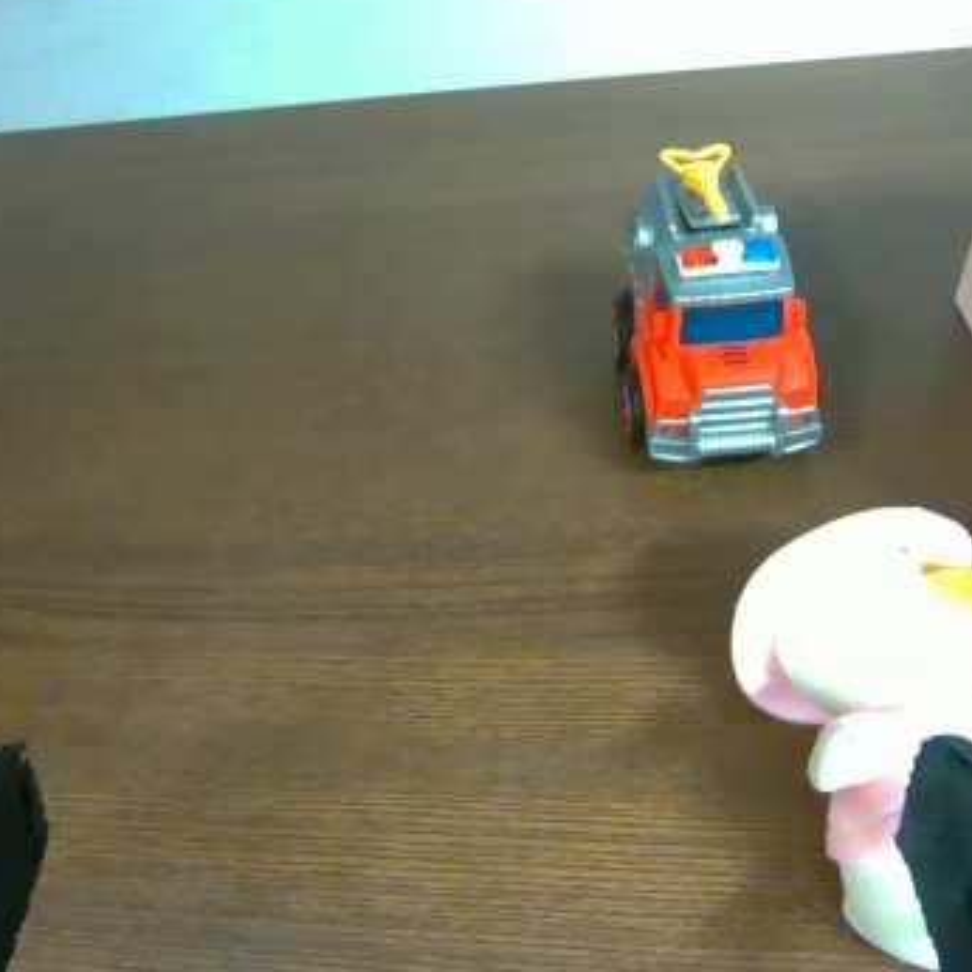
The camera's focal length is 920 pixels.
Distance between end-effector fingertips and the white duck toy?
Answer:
Straight-line range from the fingertips to the white duck toy: 15.0 cm.
